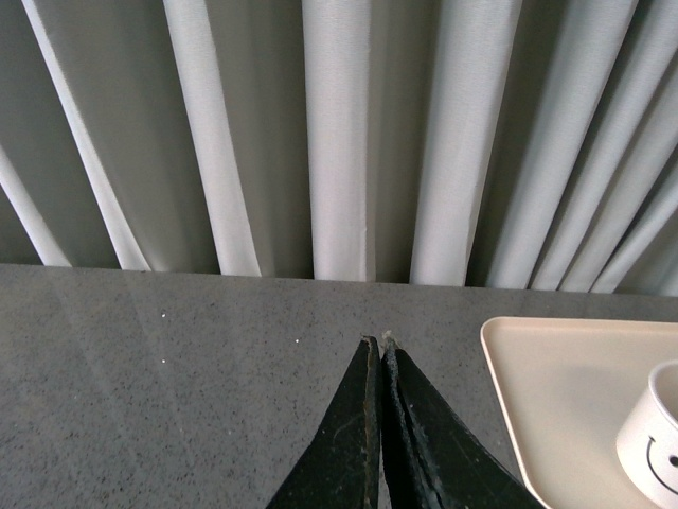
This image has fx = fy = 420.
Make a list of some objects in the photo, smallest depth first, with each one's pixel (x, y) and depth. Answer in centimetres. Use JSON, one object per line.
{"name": "white smiley mug", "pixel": [647, 440], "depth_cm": 31.3}
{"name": "beige tray", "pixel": [566, 388], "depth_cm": 41.5}
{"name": "white curtain", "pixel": [501, 143], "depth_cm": 48.4}

